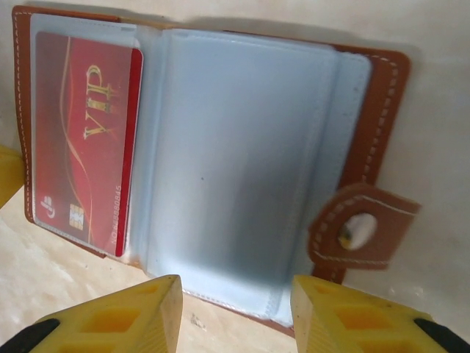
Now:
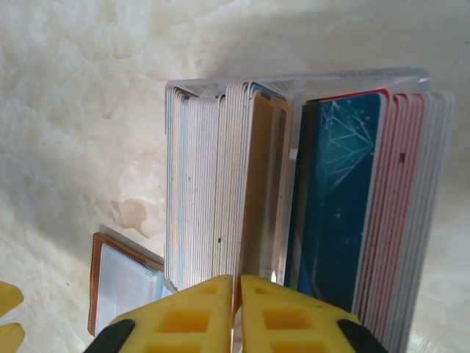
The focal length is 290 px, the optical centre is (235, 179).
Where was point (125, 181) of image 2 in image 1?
out of view
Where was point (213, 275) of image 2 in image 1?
moved
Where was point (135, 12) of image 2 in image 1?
out of view
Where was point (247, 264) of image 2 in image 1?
moved
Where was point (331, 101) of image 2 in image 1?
moved
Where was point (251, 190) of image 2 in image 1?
moved
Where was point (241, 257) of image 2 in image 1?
moved
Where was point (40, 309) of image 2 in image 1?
out of view
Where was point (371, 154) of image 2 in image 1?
out of view
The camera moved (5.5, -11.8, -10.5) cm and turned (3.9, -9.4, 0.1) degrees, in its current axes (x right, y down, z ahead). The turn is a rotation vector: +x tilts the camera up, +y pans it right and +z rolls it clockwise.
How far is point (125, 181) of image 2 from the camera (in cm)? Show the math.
In image 1: out of view, so can't triangulate
Depth by eye ≈ 21.9 cm
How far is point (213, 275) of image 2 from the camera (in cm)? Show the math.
In image 1: it moved, so can't triangulate
Depth by eye ≈ 10.6 cm
